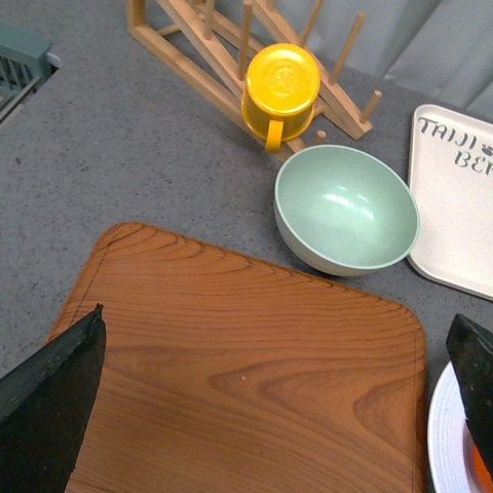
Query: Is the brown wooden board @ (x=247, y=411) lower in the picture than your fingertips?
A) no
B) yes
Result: B
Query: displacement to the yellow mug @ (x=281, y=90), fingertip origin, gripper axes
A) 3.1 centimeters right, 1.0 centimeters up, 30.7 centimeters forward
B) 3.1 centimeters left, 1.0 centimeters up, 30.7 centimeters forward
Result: A
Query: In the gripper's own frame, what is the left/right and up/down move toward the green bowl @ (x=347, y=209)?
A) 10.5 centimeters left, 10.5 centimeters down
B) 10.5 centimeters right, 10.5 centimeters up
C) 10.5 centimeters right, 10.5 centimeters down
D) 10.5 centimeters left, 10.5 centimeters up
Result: C
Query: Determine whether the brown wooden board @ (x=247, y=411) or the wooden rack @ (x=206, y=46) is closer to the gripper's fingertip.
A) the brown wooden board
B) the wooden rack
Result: A
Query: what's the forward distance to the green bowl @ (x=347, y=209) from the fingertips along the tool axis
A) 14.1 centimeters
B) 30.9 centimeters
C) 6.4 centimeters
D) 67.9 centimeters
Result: B
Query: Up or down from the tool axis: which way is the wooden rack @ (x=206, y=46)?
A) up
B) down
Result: A
